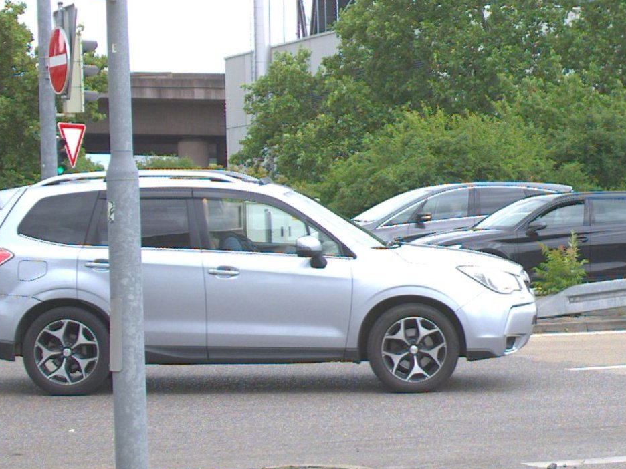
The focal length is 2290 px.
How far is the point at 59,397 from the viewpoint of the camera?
17713mm

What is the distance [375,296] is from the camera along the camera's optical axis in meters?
17.4

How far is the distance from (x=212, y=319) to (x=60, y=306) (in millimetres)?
1168

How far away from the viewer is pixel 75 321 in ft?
57.6

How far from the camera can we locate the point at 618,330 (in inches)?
969

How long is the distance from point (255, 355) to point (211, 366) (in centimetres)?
36

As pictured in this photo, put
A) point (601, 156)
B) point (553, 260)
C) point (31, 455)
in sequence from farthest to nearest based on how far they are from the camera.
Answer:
point (601, 156), point (553, 260), point (31, 455)

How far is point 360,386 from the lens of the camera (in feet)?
57.2

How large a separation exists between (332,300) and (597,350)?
5175 millimetres

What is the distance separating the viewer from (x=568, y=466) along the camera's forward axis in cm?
1301

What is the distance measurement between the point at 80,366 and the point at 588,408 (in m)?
4.59

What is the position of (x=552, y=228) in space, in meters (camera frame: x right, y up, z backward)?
(3.24, 0.07, -30.91)

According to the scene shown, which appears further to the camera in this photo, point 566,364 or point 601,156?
point 601,156

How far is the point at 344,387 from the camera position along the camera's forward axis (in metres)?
18.2

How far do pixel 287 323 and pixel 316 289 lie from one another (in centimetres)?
34

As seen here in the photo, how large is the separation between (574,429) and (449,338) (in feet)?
8.16

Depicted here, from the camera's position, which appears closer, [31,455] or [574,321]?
[31,455]

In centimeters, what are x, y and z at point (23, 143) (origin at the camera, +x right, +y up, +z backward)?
(-728, 226, -5791)

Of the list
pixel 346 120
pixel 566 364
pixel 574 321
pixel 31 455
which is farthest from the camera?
pixel 346 120

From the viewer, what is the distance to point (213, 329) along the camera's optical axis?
689 inches

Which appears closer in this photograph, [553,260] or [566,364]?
[566,364]

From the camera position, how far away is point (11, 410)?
1674 centimetres

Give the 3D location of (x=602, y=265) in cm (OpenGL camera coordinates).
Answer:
(320, -34, -2523)
